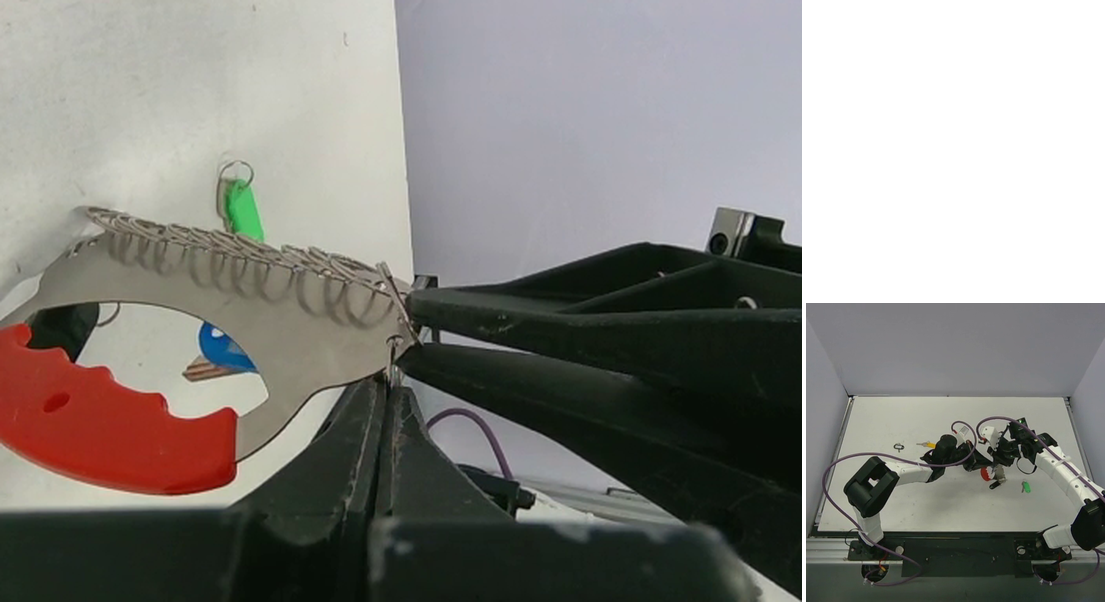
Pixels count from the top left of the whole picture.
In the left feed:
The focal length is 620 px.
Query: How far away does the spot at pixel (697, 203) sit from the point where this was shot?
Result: 57.1 cm
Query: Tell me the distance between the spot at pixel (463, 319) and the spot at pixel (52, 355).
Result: 11.9 cm
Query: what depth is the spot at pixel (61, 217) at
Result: 22.6 cm
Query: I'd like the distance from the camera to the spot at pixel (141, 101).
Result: 26.0 cm
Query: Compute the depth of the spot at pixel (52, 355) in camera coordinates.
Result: 17.5 cm
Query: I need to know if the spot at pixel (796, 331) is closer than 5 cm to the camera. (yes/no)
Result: No
